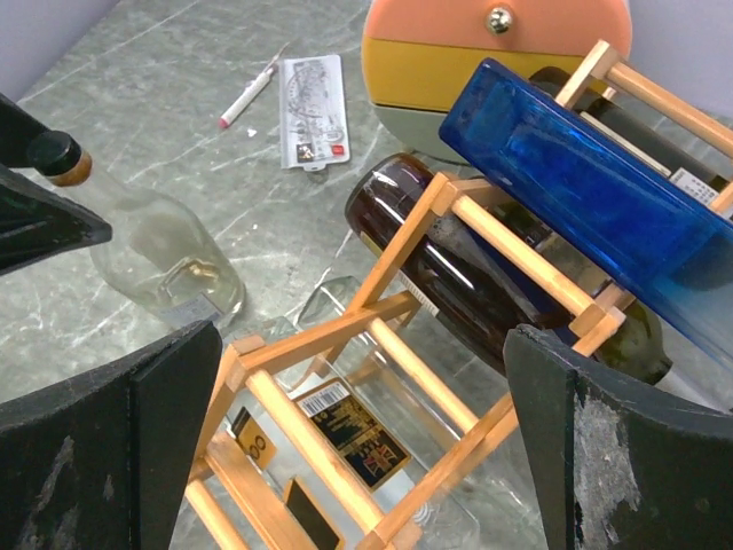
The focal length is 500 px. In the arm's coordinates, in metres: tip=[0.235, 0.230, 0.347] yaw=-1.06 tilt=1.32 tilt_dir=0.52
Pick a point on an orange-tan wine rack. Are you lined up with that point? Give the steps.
Orange-tan wine rack: pixel (254, 360)
Spot straight below the gripper: (387, 427)
Gap right in the image ~ -0.064 m
Gap up in the image ~ 0.022 m
Image right, in the arm's axes = (cos(yaw), sin(yaw)) = (cos(-1.06), sin(-1.06)) = (0.489, -0.872)
Image up, in the arm's axes = (-sin(yaw), cos(yaw)) = (0.872, 0.489)
Move = gap right * image right + gap up * image up = -0.064 * (0.489, -0.872) + 0.022 * (0.872, 0.489) = (-0.012, 0.067) m
Target = tip + move = (0.235, 0.230) + (-0.012, 0.067) = (0.223, 0.297) m
Distance to move = sqrt((-0.012)**2 + 0.067**2) = 0.068 m
Lined up (within 0.02 m)? 0.068 >= 0.02, so no
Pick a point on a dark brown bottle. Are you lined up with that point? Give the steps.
Dark brown bottle: pixel (454, 277)
Spot straight below the gripper: (387, 427)
Gap right in the image ~ 0.046 m
Gap up in the image ~ 0.092 m
Image right, in the arm's axes = (cos(yaw), sin(yaw)) = (cos(-1.06), sin(-1.06)) = (0.489, -0.872)
Image up, in the arm's axes = (-sin(yaw), cos(yaw)) = (0.872, 0.489)
Move = gap right * image right + gap up * image up = 0.046 * (0.489, -0.872) + 0.092 * (0.872, 0.489) = (0.103, 0.005) m
Target = tip + move = (0.235, 0.230) + (0.103, 0.005) = (0.338, 0.235) m
Distance to move = sqrt(0.103**2 + 0.005**2) = 0.103 m
Lined up (within 0.02 m)? 0.103 >= 0.02, so no
